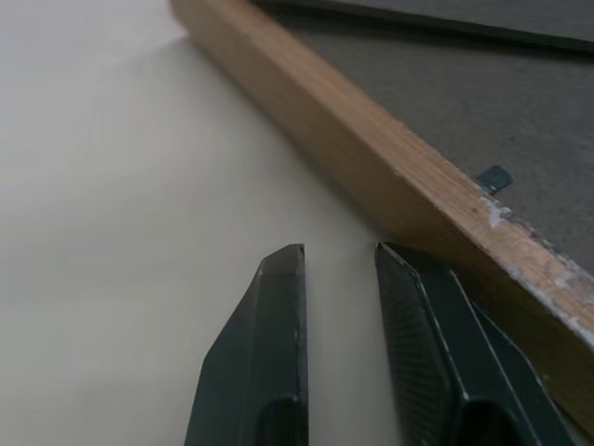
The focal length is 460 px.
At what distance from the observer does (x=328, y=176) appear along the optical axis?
11.8 centimetres

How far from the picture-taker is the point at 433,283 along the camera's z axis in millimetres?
77

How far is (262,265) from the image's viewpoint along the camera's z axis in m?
0.083

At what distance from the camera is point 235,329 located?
0.070 meters

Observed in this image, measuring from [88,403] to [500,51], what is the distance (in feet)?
0.420

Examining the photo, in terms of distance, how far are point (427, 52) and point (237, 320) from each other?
0.281 ft

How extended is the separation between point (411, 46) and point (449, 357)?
3.35 inches

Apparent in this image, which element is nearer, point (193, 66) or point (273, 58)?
point (273, 58)

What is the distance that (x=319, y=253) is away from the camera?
10.6 centimetres

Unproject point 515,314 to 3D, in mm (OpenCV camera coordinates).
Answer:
(37, 16, 77)

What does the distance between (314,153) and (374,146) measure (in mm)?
21

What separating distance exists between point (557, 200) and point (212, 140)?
8.6 cm

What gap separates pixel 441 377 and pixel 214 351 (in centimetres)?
3.2

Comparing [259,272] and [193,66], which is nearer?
[259,272]

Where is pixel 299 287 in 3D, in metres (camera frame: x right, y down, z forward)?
(0.000, 0.011, 0.077)

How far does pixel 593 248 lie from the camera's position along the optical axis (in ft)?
0.290

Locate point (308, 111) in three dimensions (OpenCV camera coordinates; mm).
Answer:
(3, -25, 102)

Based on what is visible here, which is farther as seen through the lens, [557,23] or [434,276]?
[557,23]

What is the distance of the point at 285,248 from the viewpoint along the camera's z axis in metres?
0.093

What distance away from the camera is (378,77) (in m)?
0.114

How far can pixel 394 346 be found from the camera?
0.280 feet
